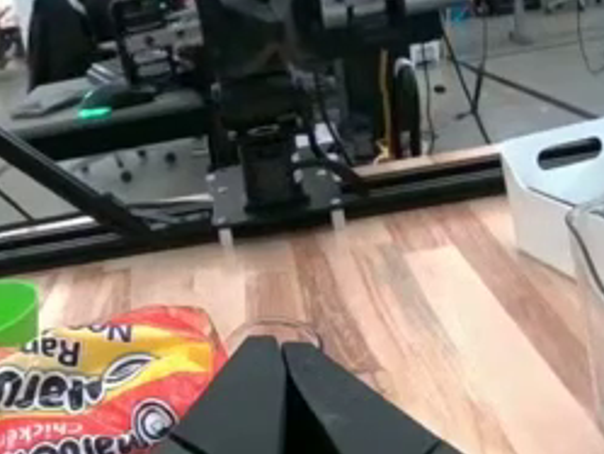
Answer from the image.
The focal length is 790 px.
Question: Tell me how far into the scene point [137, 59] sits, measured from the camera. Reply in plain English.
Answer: The range from the camera to point [137, 59] is 519 mm.

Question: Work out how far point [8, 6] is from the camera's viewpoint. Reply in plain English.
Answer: Relative to the camera, point [8, 6] sits at a depth of 4630 mm.

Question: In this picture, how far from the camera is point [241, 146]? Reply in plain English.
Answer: The camera is separated from point [241, 146] by 753 mm.

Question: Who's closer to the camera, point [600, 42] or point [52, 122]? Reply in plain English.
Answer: Looking at point [600, 42] and point [52, 122], the camera sits closer to point [52, 122].

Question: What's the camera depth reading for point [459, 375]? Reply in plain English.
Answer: The distance from the camera to point [459, 375] is 480 mm.

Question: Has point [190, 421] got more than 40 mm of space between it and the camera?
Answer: Yes

